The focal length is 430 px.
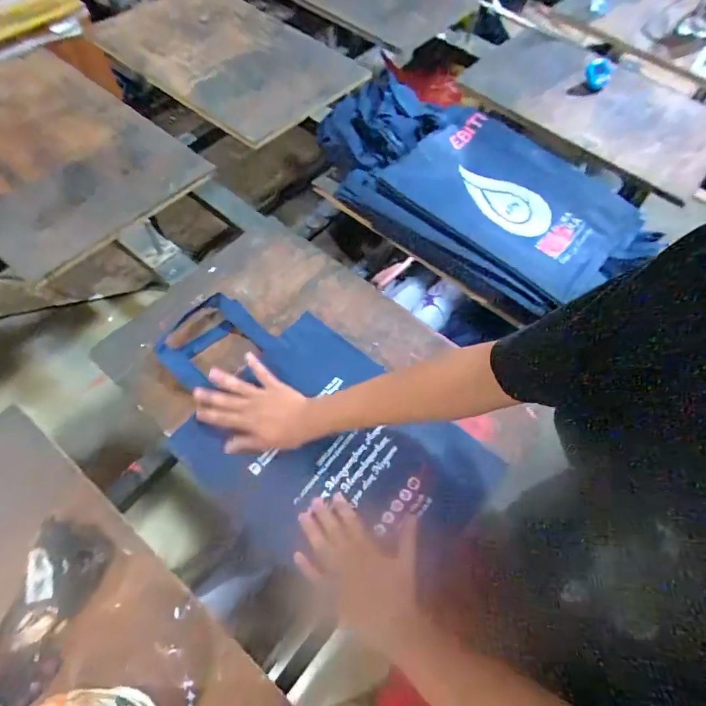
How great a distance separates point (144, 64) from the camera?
1179 millimetres

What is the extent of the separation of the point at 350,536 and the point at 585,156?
0.978 meters

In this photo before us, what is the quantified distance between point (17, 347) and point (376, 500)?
1225 millimetres

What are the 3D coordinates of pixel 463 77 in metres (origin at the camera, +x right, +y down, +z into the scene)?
(0.305, -0.764, 1.205)

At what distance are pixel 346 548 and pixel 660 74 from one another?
158.8 cm

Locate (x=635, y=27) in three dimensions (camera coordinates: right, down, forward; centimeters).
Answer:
(98.1, -112.9, 151.0)

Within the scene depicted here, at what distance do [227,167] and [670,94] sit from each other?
49.16 inches

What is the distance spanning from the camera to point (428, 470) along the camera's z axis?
1.979 ft

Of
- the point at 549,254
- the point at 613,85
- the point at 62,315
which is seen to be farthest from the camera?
the point at 62,315

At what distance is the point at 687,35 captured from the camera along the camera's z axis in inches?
57.79

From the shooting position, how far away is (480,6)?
1.504m

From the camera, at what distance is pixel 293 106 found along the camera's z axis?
111.4cm

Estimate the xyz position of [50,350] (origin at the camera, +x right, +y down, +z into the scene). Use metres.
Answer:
(-0.873, -0.007, 1.254)

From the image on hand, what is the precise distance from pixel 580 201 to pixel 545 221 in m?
0.113

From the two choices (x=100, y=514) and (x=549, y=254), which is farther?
(x=549, y=254)

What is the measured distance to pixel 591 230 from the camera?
81.5cm

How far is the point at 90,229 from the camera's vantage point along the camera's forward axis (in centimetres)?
82.2

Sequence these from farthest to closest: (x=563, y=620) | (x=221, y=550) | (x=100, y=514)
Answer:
(x=221, y=550) → (x=100, y=514) → (x=563, y=620)

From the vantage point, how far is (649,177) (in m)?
1.004

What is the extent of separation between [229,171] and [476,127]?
56.1 centimetres

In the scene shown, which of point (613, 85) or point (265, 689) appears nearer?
point (265, 689)

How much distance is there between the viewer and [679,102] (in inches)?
47.93

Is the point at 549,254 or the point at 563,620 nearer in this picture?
the point at 563,620
